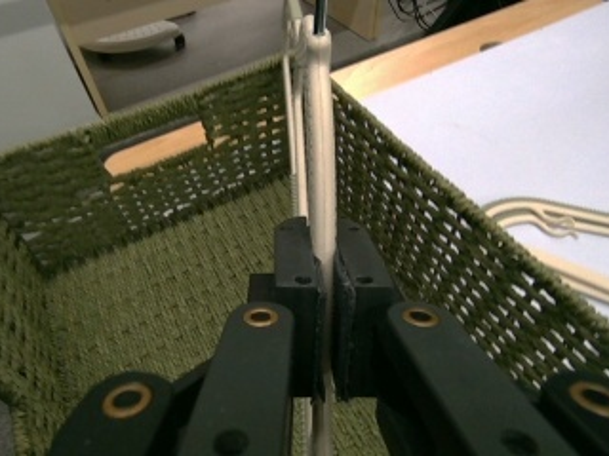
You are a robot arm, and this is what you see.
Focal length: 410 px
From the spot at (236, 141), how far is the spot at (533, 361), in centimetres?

26.3 cm

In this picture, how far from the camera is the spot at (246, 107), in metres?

0.334 m

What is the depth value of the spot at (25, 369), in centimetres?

22.2 cm

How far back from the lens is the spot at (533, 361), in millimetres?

231 mm

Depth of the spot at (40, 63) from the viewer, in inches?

45.1 in

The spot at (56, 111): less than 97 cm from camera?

no

